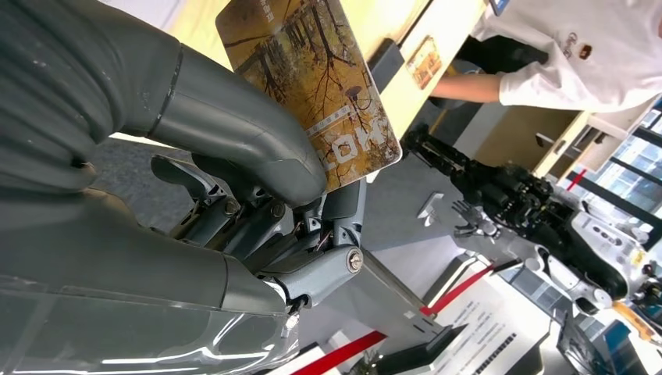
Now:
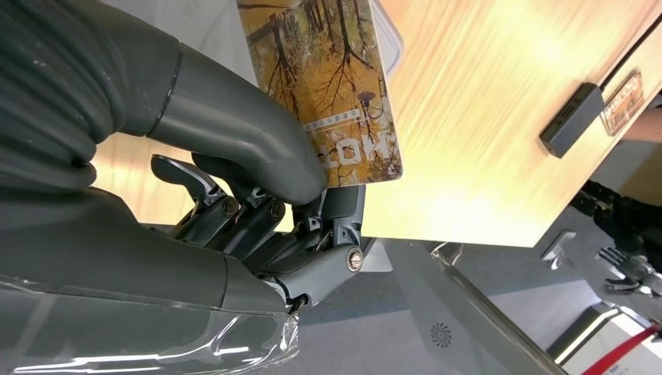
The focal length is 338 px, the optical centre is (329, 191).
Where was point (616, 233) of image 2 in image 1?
[464, 188]
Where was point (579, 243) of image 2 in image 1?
[446, 202]
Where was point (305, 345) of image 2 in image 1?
hidden
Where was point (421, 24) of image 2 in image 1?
out of view
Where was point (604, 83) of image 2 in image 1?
[402, 42]
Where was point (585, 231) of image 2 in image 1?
[450, 192]
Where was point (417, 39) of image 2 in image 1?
out of view
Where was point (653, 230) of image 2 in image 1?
[488, 185]
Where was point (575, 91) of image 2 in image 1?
[380, 44]
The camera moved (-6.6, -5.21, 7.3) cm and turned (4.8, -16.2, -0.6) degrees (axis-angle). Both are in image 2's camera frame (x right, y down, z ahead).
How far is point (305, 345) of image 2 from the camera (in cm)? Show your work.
In image 1: hidden, so can't triangulate
Depth by eye ~ 190.6 cm
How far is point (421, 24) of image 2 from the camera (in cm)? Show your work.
In image 1: out of view, so can't triangulate
Depth by eye ~ 21.0 cm
